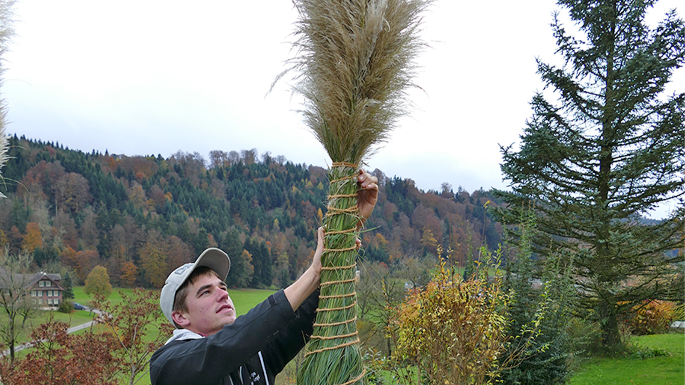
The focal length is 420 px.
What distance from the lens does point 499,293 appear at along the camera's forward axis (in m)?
4.46

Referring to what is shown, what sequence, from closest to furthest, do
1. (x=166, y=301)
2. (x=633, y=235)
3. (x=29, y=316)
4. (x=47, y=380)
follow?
(x=166, y=301)
(x=47, y=380)
(x=633, y=235)
(x=29, y=316)

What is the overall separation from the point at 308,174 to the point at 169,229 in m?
11.0

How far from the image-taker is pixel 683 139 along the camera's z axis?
957cm

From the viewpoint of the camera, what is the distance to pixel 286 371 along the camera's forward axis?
1215 centimetres

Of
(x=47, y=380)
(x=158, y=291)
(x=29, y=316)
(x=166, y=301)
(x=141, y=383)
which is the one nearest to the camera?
(x=166, y=301)

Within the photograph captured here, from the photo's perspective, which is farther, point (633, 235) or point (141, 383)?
point (141, 383)

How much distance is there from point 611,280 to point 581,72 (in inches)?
210

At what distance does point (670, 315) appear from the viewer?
12781 mm

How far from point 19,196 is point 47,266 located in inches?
329

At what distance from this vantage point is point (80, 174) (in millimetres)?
27547

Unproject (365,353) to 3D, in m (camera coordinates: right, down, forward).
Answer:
(0.24, 1.69, 4.44)

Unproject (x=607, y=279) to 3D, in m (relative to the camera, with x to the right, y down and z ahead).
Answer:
(6.18, 2.03, 9.84)

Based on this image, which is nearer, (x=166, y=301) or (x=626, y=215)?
(x=166, y=301)

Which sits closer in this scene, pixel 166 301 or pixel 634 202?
pixel 166 301

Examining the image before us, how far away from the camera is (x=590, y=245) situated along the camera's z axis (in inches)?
397

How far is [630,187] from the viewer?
1022 cm

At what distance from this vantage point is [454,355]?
375 cm

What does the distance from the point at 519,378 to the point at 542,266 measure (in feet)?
7.15

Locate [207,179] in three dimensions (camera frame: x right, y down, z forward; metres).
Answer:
(-9.90, -0.96, 30.94)

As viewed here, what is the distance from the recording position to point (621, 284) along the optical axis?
10141 millimetres

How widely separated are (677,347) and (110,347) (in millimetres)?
12655

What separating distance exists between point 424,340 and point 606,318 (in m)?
7.84
